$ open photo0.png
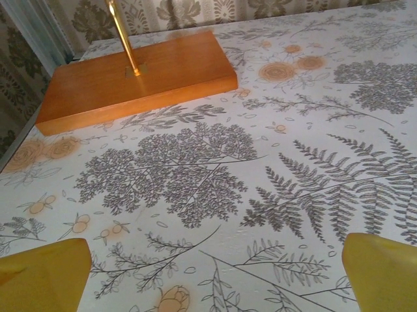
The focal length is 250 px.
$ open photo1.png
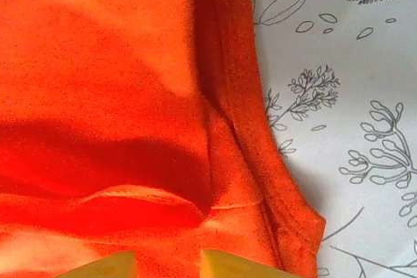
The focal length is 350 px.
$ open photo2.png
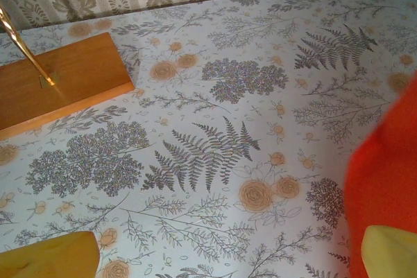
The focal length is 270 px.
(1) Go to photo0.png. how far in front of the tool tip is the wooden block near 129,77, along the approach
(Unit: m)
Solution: 0.23
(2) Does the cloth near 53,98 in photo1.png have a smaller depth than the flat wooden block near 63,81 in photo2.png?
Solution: Yes.
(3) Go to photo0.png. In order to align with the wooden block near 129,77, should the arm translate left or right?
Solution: left
